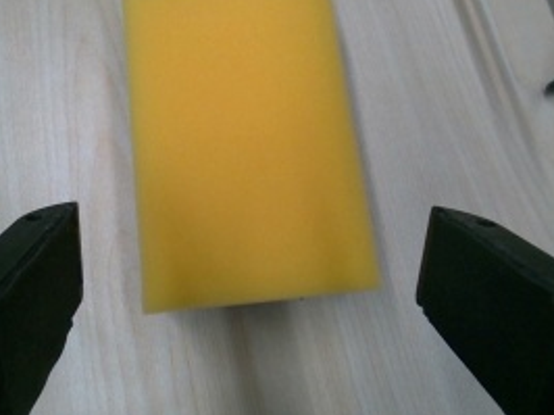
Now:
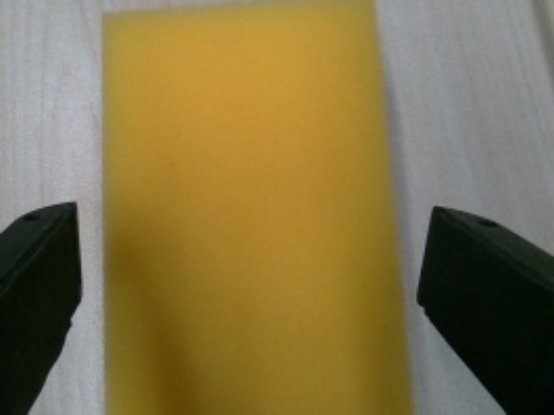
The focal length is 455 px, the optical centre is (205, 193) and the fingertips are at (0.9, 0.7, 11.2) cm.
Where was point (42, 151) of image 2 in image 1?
[69, 132]
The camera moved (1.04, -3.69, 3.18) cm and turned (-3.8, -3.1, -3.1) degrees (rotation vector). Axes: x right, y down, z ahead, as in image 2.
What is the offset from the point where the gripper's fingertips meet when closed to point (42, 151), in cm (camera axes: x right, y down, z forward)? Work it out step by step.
Match in image 1: (69, 132)
Lens distortion: small
With the camera's turn undone = (69, 132) rotated by (3.8, 3.1, 3.1) degrees = (98, 95)
Shift in x = 98 − 42 = 56 px
Pixels from centre = 98 − 205 = -107 px
Depth = (focal length × move right − pixels from centre × move ahead) ÷ shift = (455 × 1.04 − (-107) × 3.18) ÷ 56 = (473.2 − (-340.26)) ÷ 56 = 813.46 ÷ 56 = 14.5 cm
Right of the camera = (x − centre x) × depth ÷ focal length = (42 − 205) × 14.5 ÷ 455 = -5.2 cm
Down from the camera = (y − centre y) × depth ÷ focal length = (151 − 193) × 14.5 ÷ 455 = -1.3 cm
Offset = (right, down, depth) − fingertips = (-5.2, -1.3, 14.5) − (0.9, 0.7, 11.2) = (-6.1, -2.0, 3.3) cm
Between the fingers? no
